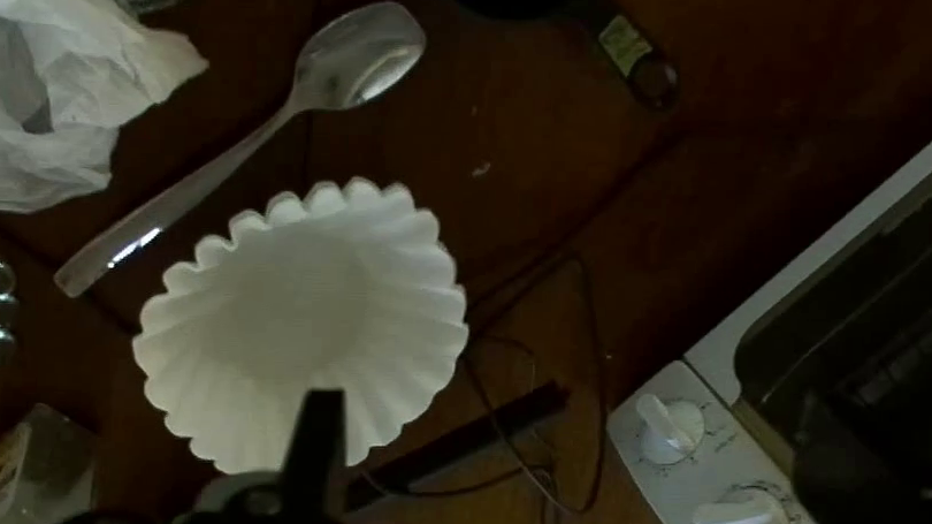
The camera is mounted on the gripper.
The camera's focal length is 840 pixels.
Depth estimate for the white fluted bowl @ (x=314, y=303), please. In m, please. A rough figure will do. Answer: 0.44 metres.
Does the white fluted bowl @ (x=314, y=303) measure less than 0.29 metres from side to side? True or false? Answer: True.
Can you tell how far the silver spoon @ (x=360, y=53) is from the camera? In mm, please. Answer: 375 millimetres.
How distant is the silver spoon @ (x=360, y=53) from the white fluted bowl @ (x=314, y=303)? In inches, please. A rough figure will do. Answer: 5 inches.
